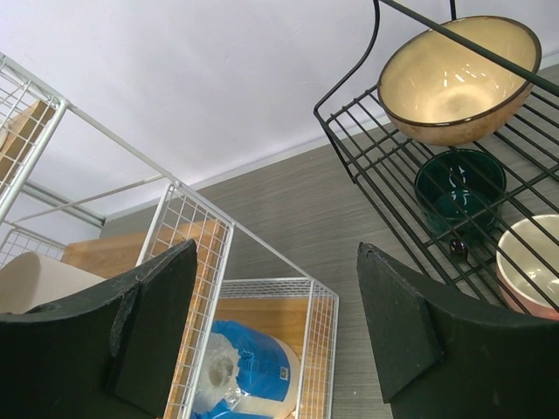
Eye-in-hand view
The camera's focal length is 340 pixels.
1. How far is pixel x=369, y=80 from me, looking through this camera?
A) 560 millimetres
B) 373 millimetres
A)
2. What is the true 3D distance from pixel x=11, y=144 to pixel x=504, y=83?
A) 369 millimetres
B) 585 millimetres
A)
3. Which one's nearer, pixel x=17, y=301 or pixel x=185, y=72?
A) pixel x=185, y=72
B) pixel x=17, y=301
B)
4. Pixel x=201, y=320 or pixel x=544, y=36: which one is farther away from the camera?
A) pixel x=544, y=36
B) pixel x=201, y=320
A)
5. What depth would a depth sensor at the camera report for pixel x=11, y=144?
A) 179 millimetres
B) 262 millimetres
A)
